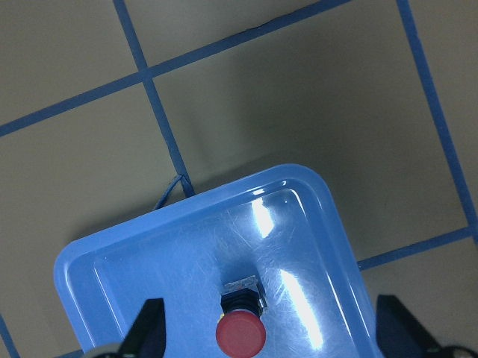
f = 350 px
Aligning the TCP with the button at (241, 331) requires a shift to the left.
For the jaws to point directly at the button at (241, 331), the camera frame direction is down.
